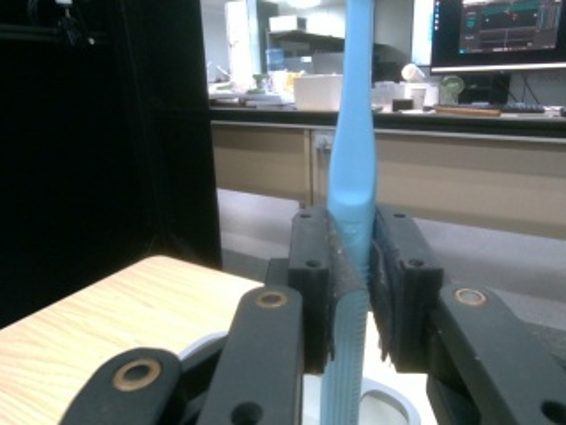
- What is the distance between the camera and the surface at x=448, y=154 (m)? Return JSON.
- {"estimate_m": 1.442}
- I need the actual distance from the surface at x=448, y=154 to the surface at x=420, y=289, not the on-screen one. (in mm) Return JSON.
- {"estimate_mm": 1520}
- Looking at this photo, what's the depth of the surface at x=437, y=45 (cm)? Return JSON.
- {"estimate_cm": 182.1}
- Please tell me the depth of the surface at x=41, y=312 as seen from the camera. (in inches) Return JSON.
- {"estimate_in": 20.1}
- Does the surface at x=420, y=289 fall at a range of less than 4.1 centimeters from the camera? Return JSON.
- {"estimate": false}
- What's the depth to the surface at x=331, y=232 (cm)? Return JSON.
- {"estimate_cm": 9.3}
